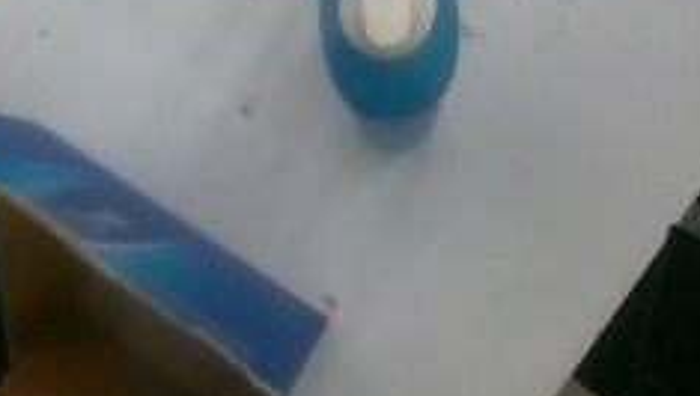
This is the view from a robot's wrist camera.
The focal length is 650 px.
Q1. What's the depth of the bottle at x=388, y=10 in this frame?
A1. Roughly 21.7cm

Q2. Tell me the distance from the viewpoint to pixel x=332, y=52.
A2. Roughly 24.8cm

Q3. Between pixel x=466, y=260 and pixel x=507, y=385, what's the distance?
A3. Roughly 8.2cm

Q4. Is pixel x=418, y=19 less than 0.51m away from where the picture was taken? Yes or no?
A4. Yes

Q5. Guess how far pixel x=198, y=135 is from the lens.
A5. Roughly 42.2cm

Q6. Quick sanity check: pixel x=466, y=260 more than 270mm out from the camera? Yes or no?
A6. Yes

